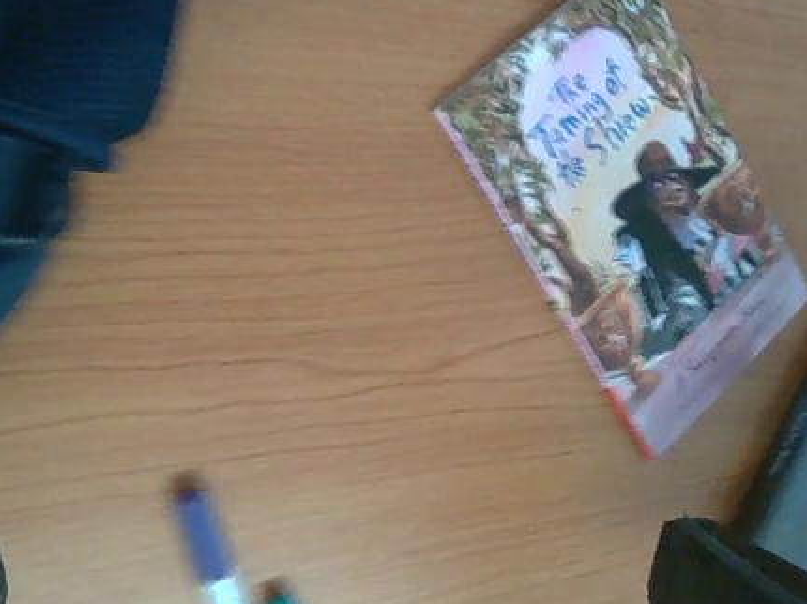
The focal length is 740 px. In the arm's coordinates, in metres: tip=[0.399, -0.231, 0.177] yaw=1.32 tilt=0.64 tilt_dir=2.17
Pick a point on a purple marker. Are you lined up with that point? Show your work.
Purple marker: pixel (226, 603)
Spot straight below the gripper: (106, 415)
Offset right in the image ≈ 0.040 m
Offset up in the image ≈ -0.066 m
Image right, in the arm's axes = (cos(yaw), sin(yaw)) = (cos(1.32), sin(1.32)) = (0.248, 0.969)
Image up, in the arm's axes = (-sin(yaw), cos(yaw)) = (-0.969, 0.248)
Move = offset right × image right + offset up × image up = 0.040 × (0.248, 0.969) + (-0.066) × (-0.969, 0.248) = (0.074, 0.022) m
Goal = tip + move = (0.399, -0.231) + (0.074, 0.022) = (0.473, -0.209) m
Distance to move = √(0.074² + 0.022²) = 0.077 m
Lined up (within 0.02 m)? 0.077 ≥ 0.02, so no
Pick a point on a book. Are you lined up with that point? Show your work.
Book: pixel (588, 134)
Spot straight below the gripper: (106, 415)
Offset right in the image ≈ 0.207 m
Offset up in the image ≈ 0.115 m
Image right, in the arm's axes = (cos(yaw), sin(yaw)) = (cos(1.32), sin(1.32)) = (0.248, 0.969)
Image up, in the arm's axes = (-sin(yaw), cos(yaw)) = (-0.969, 0.248)
Move = offset right × image right + offset up × image up = 0.207 × (0.248, 0.969) + 0.115 × (-0.969, 0.248) = (-0.060, 0.229) m
Goal = tip + move = (0.399, -0.231) + (-0.060, 0.229) = (0.339, -0.002) m
Distance to move = √((-0.060)² + 0.229²) = 0.237 m
Lined up (within 0.02 m)? 0.237 ≥ 0.02, so no
